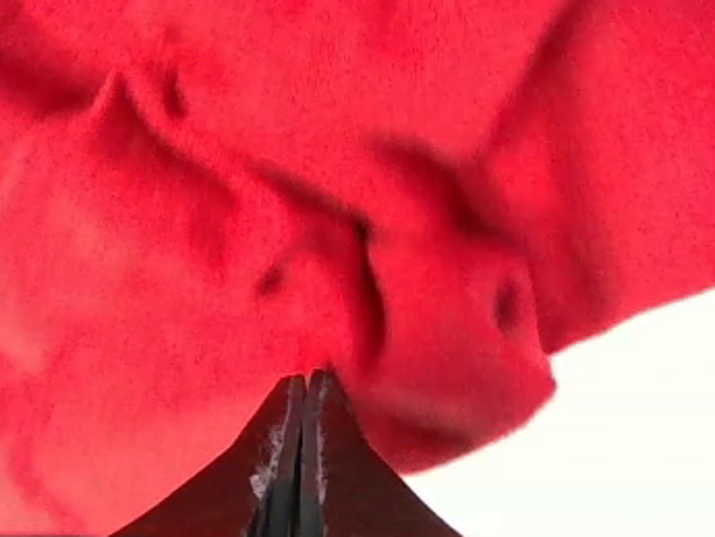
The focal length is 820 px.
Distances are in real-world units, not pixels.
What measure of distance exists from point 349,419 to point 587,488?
0.08m

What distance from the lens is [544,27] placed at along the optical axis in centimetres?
11.8

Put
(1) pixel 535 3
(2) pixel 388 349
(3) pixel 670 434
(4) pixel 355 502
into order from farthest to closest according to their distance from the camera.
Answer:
(3) pixel 670 434, (2) pixel 388 349, (1) pixel 535 3, (4) pixel 355 502

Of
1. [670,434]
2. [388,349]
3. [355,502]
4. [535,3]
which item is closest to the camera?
[355,502]

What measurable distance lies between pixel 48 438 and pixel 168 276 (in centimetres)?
5.4

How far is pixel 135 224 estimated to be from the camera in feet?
0.47

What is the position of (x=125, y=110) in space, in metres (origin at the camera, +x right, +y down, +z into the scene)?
(-0.041, -0.027, 0.143)

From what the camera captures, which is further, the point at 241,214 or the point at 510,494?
the point at 510,494

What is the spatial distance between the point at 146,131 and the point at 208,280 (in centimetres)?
2.8

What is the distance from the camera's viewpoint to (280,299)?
143 millimetres

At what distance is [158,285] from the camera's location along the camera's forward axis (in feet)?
0.48

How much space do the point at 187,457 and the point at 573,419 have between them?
7.7 cm

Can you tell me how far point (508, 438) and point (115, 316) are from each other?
8.4cm

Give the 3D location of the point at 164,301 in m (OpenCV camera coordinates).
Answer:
(-0.035, 0.006, 0.148)

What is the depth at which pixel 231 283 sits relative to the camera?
144 mm

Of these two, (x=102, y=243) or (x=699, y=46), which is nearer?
(x=699, y=46)

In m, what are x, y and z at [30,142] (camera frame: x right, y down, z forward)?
(-0.059, -0.023, 0.146)

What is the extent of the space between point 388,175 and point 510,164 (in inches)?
0.77

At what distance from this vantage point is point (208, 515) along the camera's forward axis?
8.4 centimetres

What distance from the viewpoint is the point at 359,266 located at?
14.2cm

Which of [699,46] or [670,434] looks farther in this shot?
[670,434]

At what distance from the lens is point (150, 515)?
85 mm

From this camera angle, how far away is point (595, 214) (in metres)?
0.13
